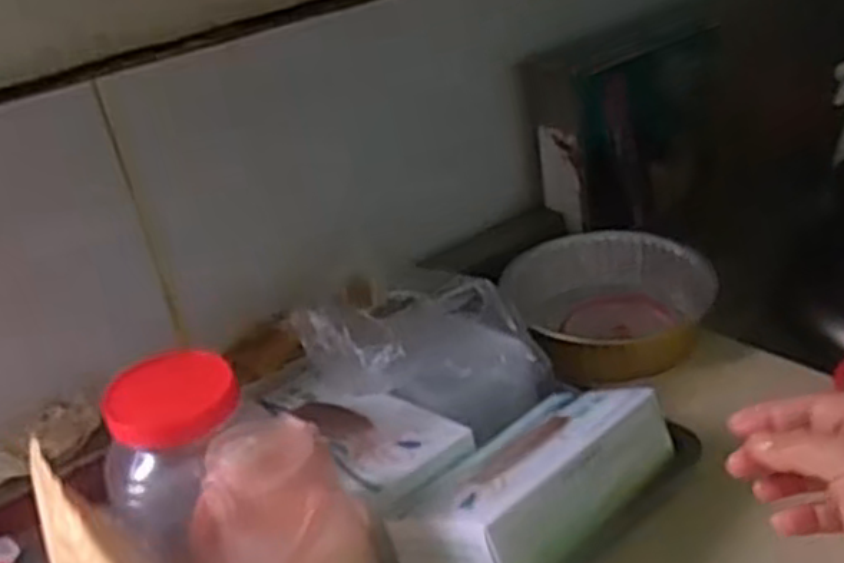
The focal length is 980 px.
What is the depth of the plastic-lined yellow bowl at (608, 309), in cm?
109.0
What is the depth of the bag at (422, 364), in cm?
88.9
